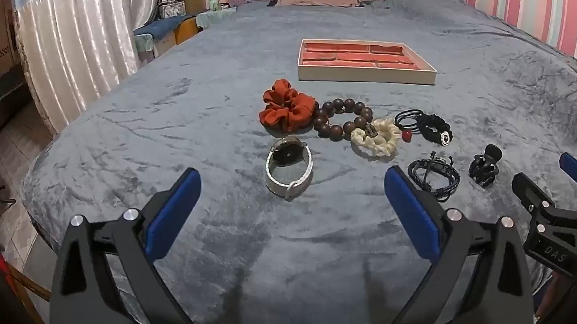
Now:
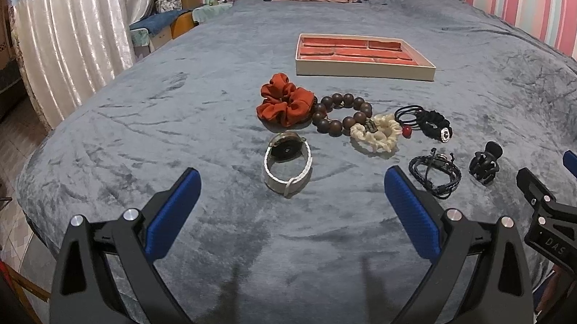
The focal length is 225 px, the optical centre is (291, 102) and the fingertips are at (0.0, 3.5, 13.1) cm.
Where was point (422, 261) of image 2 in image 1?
[420, 262]
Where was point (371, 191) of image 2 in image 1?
[369, 193]
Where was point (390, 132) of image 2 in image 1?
[389, 136]
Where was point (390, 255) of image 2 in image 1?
[387, 257]
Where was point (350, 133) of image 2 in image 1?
[350, 137]
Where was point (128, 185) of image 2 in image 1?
[133, 188]
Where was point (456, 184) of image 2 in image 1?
[455, 187]
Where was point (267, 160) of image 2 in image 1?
[269, 164]
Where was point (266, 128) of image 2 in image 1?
[268, 133]
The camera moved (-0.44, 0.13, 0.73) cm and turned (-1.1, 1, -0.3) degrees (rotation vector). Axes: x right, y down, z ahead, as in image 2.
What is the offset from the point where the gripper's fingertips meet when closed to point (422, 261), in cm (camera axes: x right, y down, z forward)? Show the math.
In image 1: (420, 262)
Lens distortion: too large to triangulate
Depth by eye ≈ 14.2 cm
Right of the camera ≈ 12.2 cm
Down from the camera ≈ 14.9 cm
Offset = (right, down, depth) − fingertips = (12.2, 14.9, 14.2) − (0.0, 3.5, 13.1) = (12.2, 11.4, 1.1) cm
Is that point where the fingertips would close? no
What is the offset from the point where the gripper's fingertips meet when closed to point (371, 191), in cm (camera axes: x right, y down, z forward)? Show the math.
In image 1: (369, 193)
Lens distortion: too large to triangulate
Depth by eye ≈ 22.3 cm
Right of the camera ≈ 8.8 cm
Down from the camera ≈ 9.8 cm
Offset = (right, down, depth) − fingertips = (8.8, 9.8, 22.3) − (0.0, 3.5, 13.1) = (8.8, 6.3, 9.2) cm
Is that point where the fingertips would close? no
